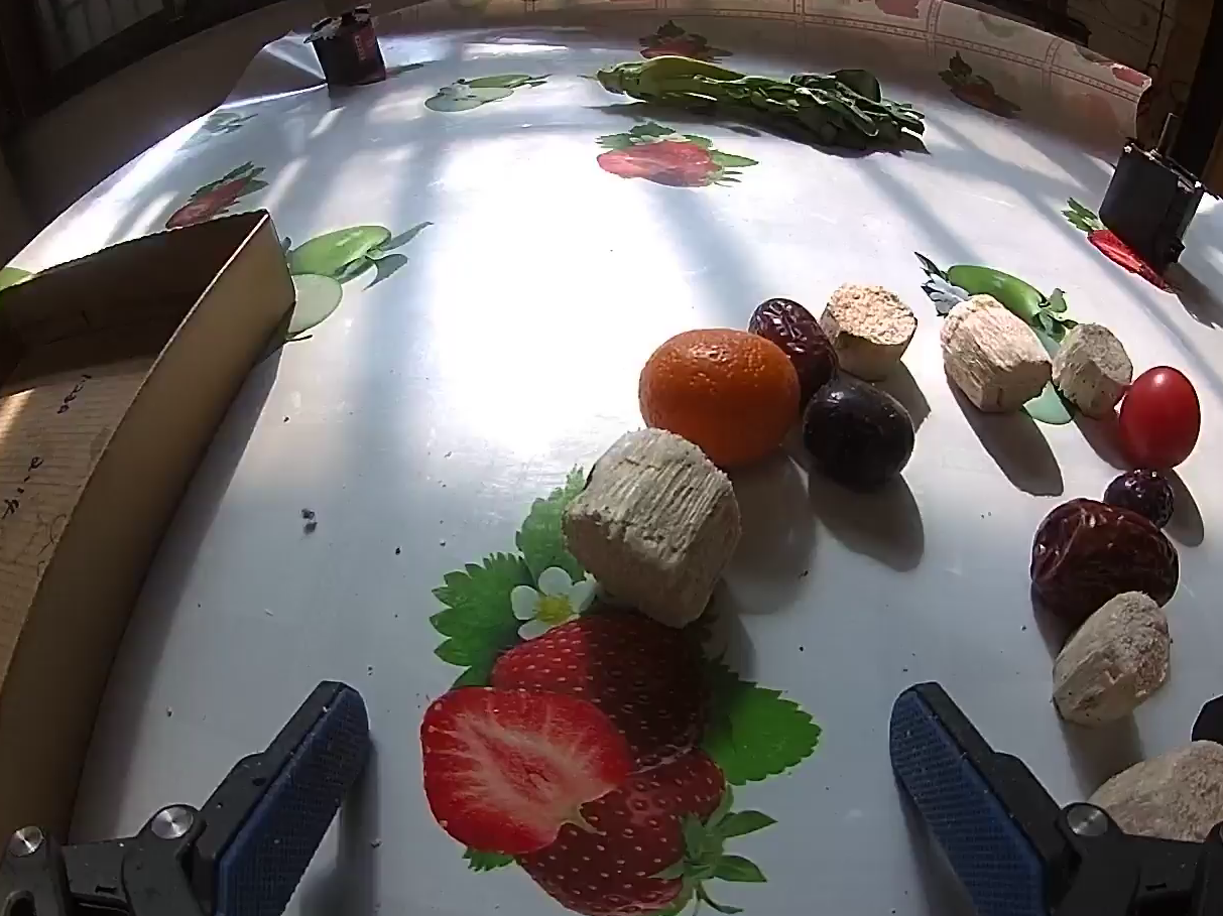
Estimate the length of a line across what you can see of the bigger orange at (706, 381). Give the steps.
Real span ≈ 3.4 cm
Opposite edges: (654, 352), (789, 429)
Span in the image = √((789 − 654)² + (429 − 352)²) = 155 px
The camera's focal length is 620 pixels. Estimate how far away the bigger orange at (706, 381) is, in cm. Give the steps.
Depth = focal length × real span ÷ span in the image = 620 × 3.4 ÷ 155 = 13.6 cm
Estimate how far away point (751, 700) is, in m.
0.113
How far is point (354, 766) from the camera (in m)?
0.099
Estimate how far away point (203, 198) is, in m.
0.280
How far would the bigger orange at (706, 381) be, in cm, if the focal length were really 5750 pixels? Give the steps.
Depth = focal length × real span ÷ span in the image = 5750 × 3.4 ÷ 155 = 126.1 cm
